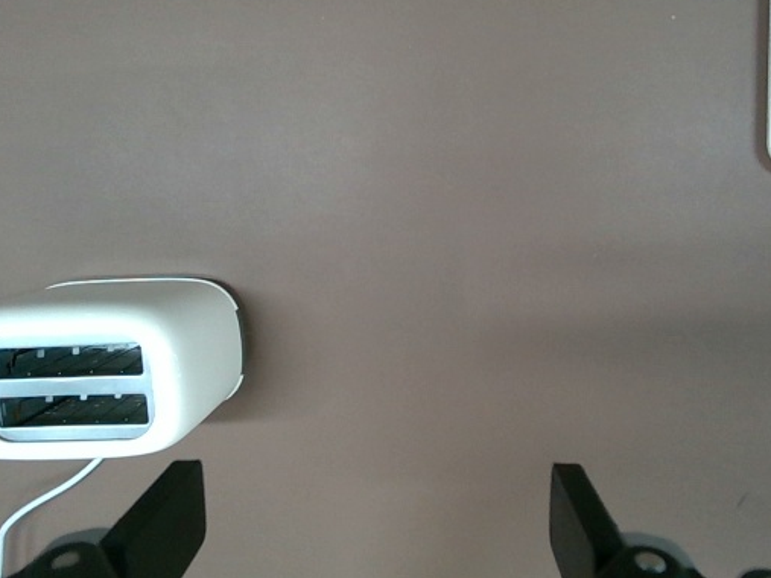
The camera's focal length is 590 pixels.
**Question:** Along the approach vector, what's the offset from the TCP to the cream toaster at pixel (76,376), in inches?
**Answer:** 12.8 inches

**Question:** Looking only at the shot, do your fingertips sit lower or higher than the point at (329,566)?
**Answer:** higher

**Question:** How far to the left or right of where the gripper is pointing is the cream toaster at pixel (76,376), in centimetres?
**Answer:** 27.4 centimetres to the left

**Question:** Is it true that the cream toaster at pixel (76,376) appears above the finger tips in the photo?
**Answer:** yes

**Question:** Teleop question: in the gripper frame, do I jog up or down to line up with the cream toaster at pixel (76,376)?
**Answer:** down

